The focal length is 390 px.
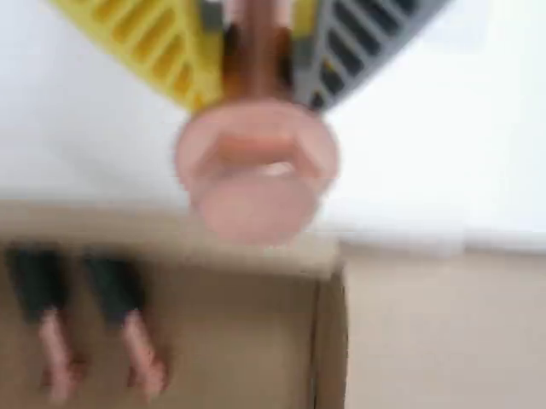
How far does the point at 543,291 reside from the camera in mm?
282

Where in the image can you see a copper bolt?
(255, 166)
